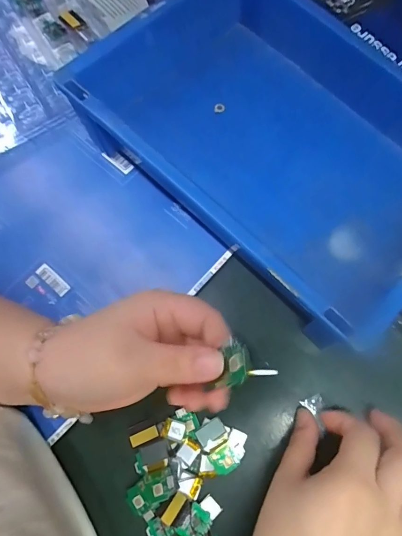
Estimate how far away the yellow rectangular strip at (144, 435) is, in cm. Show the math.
Opposite edges: (130, 443), (159, 430)
Real size ≈ 2.4 cm
Size in pixels = sqrt((159 - 130)^2 + (443 - 430)^2) = 32 px
Focal length ≈ 360 px
Distance from the camera = focal length * real size / size in pixels = 360 * 2.4 / 32 = 27.0 cm
